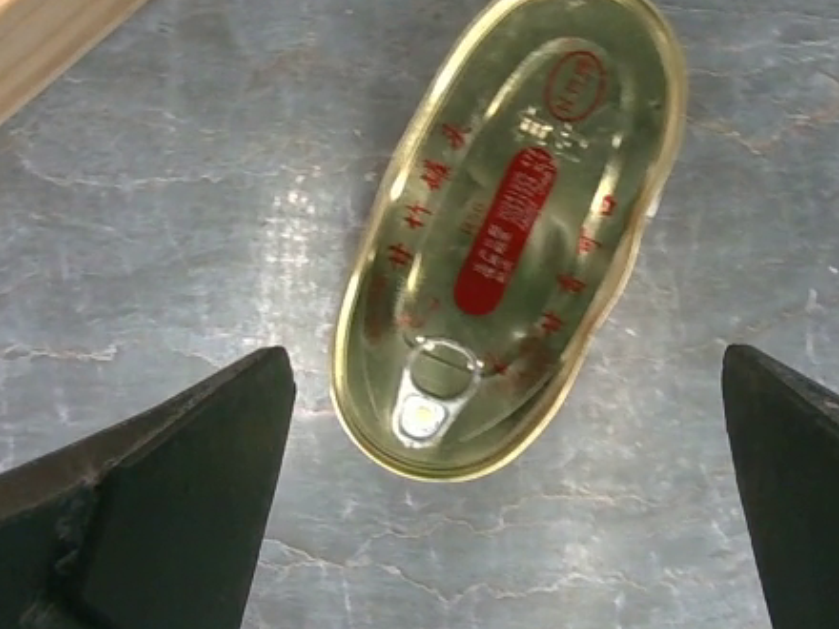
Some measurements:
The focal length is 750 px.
**The oval tin at (531, 164): how far in front of the fingers, along the direction the hand points?**
It's 2.9 inches.

**Give the lateral move that would center the gripper on the oval tin at (531, 164).**
For the oval tin at (531, 164): 0.3 inches to the right.

